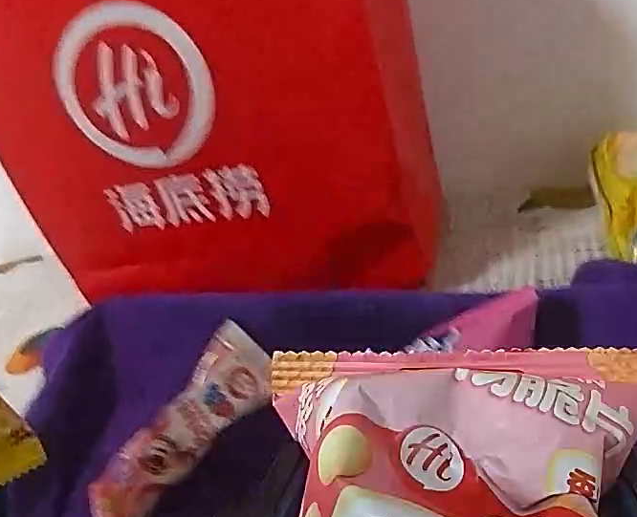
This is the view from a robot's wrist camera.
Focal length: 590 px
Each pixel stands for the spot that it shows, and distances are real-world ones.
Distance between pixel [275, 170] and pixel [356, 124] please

Between pixel [275, 170] and pixel [356, 124], the distance is 44 mm.

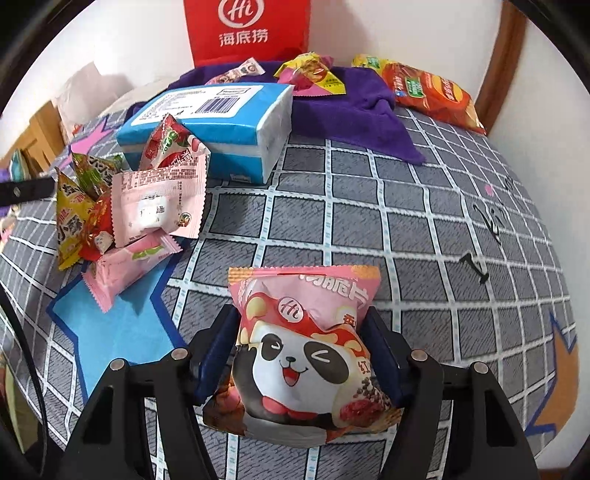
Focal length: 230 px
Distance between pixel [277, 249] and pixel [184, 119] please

Between pixel [277, 249] and pixel [184, 119], the distance is 121 mm.

